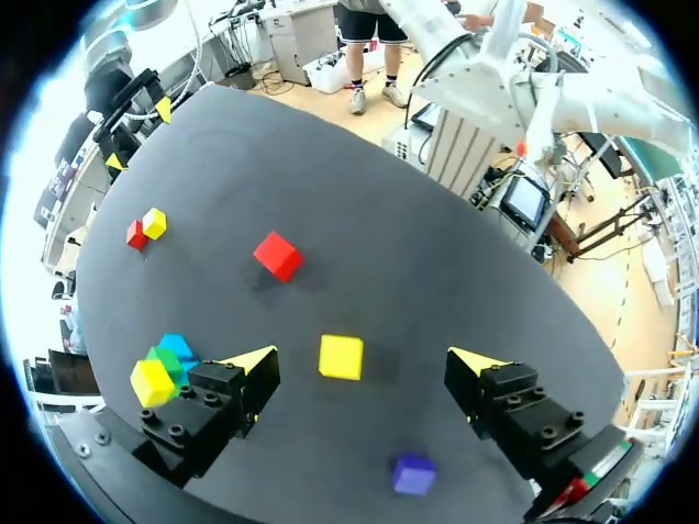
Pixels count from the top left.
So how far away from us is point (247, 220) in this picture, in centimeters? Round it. approximately 25 cm
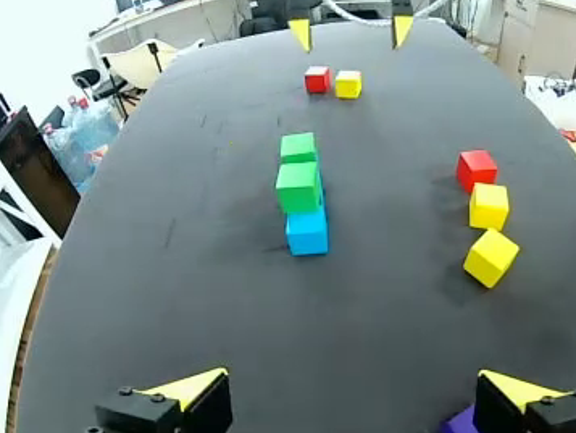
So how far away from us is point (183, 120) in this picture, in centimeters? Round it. approximately 52 cm
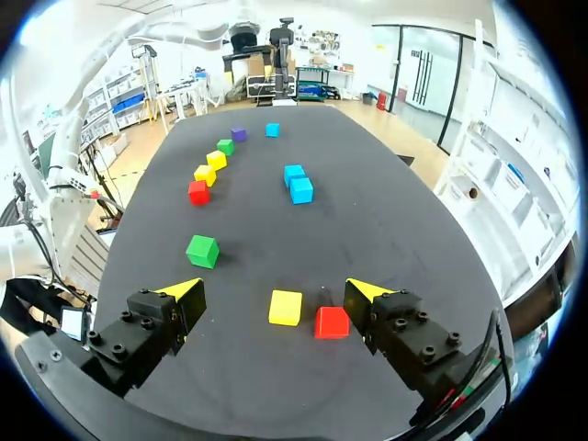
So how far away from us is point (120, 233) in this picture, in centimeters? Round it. approximately 26 cm
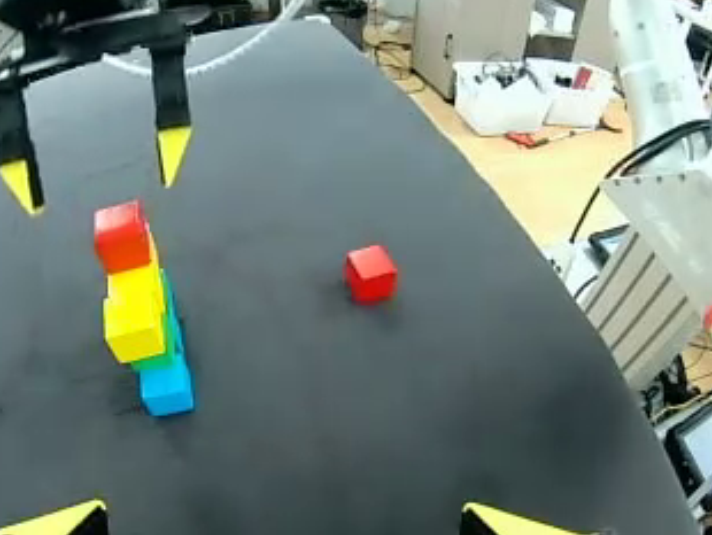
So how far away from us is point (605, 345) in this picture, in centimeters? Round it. approximately 38 cm
